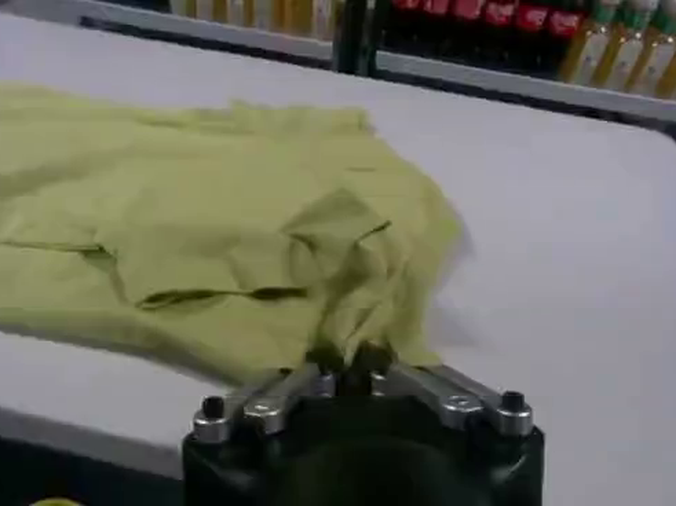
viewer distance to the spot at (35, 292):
0.234 meters.
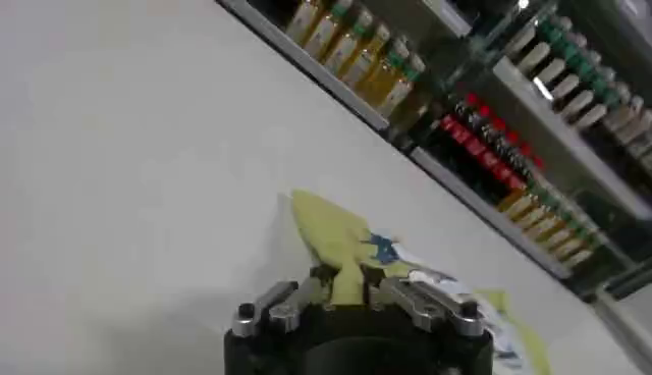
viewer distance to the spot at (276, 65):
0.482 meters.
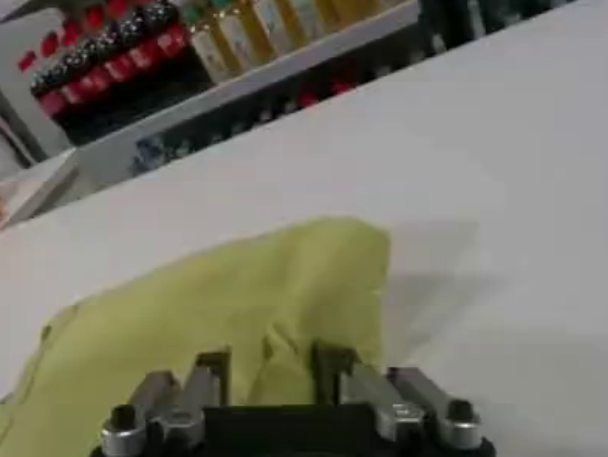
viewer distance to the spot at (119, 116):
1.166 meters.
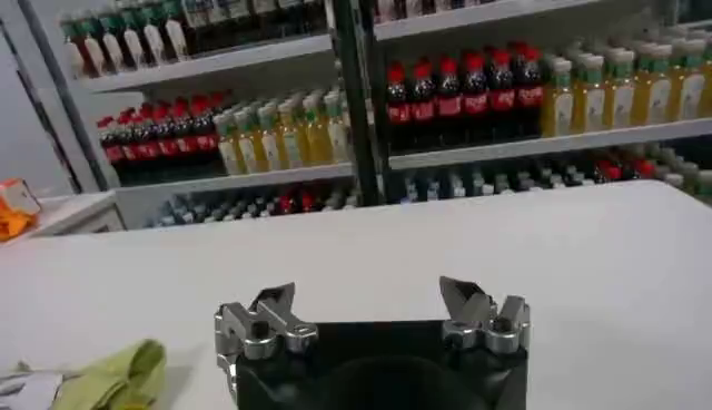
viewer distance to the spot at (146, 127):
1.187 meters.
